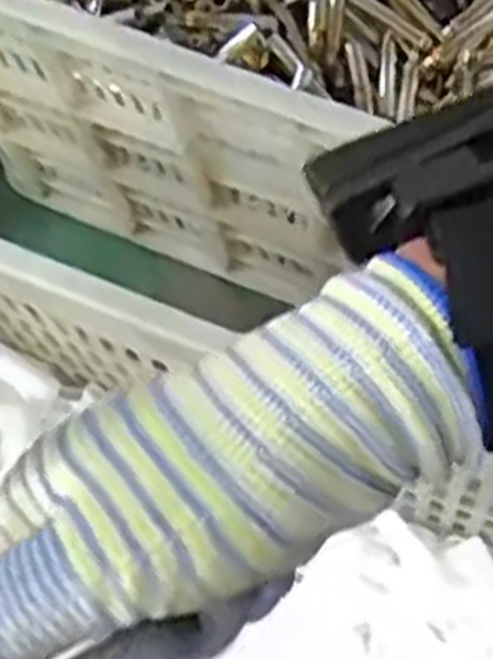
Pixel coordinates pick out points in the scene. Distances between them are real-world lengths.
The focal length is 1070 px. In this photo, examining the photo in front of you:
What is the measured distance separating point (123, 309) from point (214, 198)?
21.0cm

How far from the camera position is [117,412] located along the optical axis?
0.273 meters

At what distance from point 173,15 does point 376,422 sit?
576 millimetres

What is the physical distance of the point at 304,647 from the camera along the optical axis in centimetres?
67.8

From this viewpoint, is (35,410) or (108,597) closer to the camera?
(108,597)

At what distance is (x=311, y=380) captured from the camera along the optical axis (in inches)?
10.11

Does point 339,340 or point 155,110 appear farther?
point 155,110

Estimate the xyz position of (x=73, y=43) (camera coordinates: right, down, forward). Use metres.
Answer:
(-0.095, -0.159, 0.598)

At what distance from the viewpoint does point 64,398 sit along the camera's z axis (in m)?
0.706

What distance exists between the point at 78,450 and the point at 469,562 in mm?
434

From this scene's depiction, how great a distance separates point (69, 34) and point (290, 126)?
0.134m

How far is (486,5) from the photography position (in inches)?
30.89

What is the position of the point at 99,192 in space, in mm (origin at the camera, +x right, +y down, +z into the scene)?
(-110, -104, 820)

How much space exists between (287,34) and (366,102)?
77 mm

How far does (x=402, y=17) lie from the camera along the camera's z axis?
79.7 cm

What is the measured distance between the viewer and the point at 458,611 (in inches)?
25.61

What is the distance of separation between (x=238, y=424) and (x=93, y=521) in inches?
1.57

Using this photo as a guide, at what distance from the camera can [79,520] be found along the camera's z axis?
256 millimetres

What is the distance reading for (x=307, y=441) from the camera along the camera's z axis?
254 mm

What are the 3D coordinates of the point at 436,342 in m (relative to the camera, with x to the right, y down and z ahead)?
(0.046, 0.003, 0.256)
